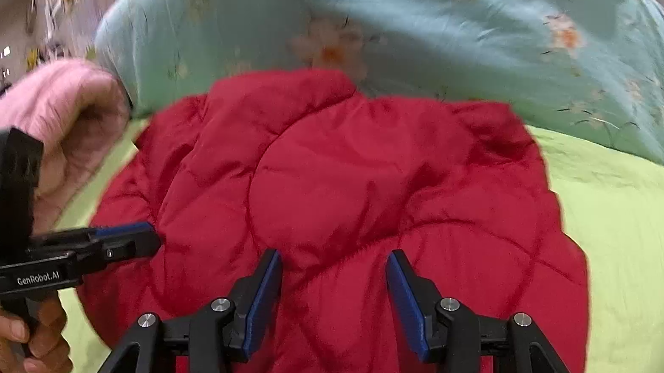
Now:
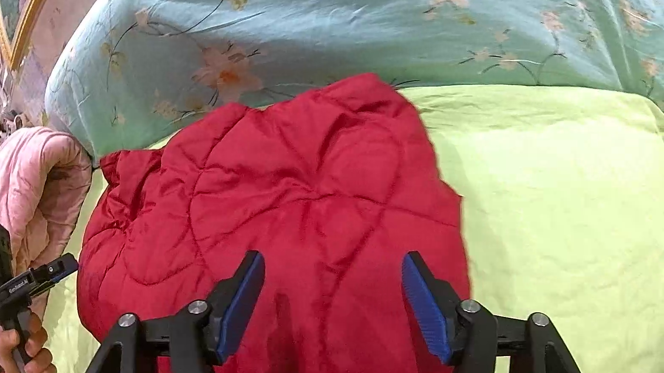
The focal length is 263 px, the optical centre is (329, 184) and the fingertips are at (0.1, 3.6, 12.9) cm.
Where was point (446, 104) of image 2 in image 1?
[544, 147]
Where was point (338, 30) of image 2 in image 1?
[465, 44]
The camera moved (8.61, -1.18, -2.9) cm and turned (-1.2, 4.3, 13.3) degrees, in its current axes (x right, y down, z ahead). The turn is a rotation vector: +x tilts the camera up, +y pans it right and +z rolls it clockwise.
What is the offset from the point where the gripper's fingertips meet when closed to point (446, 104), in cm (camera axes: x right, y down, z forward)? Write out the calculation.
In image 1: (544, 147)
Lens distortion: too large to triangulate
Depth by eye ≈ 29.4 cm
Right of the camera ≈ 14.7 cm
Down from the camera ≈ -10.0 cm
Offset = (right, down, depth) - fingertips = (14.7, -10.0, 29.4) - (0.1, 3.6, 12.9) = (14.6, -13.6, 16.5) cm
Would the fingertips close on that exact spot? no
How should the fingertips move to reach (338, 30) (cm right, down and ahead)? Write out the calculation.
In image 1: (465, 44)
Lens distortion: too large to triangulate
Depth by eye ≈ 27.7 cm
Right of the camera ≈ 1.1 cm
Down from the camera ≈ -18.5 cm
Offset = (right, down, depth) - fingertips = (1.1, -18.5, 27.7) - (0.1, 3.6, 12.9) = (1.0, -22.1, 14.8) cm
Would the fingertips close on that exact spot? no
